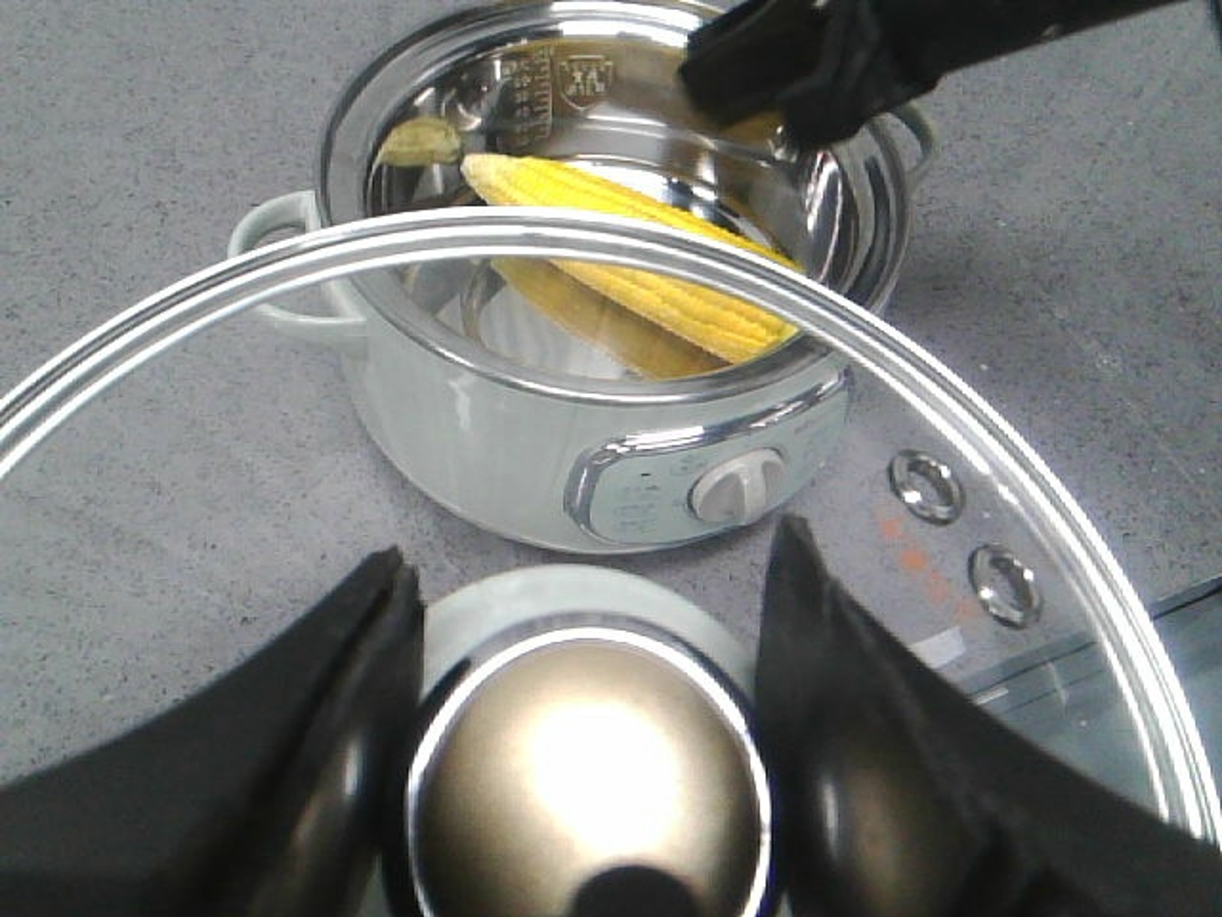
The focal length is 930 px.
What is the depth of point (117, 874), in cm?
5.8
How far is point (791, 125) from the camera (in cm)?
31.7
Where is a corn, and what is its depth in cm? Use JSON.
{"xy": [718, 323], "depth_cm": 37.5}
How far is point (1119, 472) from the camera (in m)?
0.479
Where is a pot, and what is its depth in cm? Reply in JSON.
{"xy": [464, 381], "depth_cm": 32.5}
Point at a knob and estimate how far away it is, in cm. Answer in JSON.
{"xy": [736, 491], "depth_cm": 35.1}
